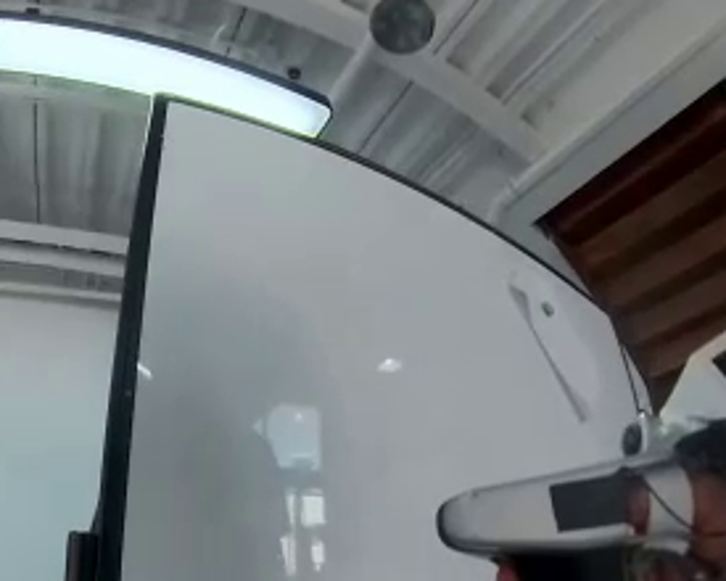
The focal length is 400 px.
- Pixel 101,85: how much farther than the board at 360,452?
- 787 mm
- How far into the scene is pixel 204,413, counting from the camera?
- 306 mm
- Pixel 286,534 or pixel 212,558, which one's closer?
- pixel 212,558
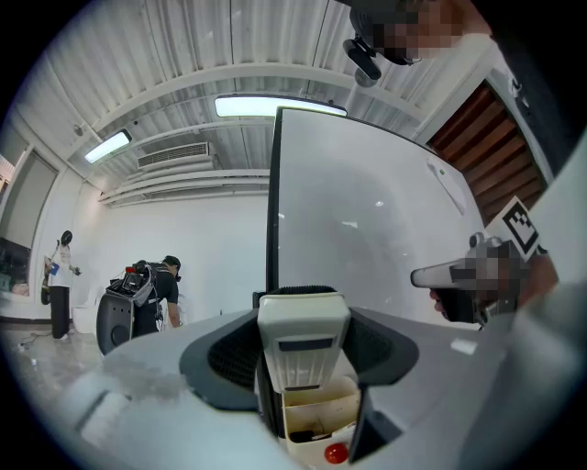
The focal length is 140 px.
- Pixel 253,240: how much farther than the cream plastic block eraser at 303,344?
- 1935 mm
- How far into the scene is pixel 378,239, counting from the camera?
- 278 mm
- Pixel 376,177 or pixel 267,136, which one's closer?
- pixel 376,177
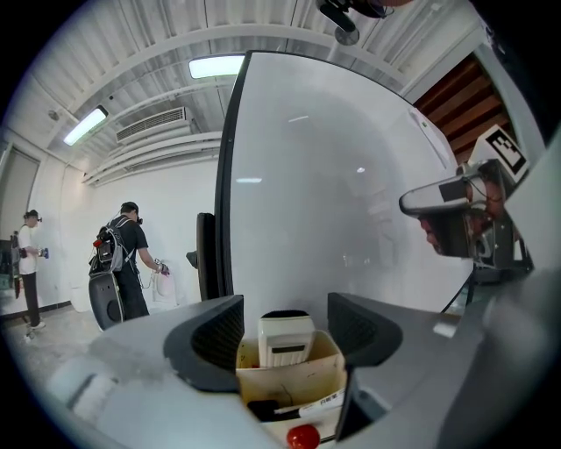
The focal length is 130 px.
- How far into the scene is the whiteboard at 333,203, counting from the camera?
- 197 mm
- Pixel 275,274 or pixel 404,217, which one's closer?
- pixel 275,274
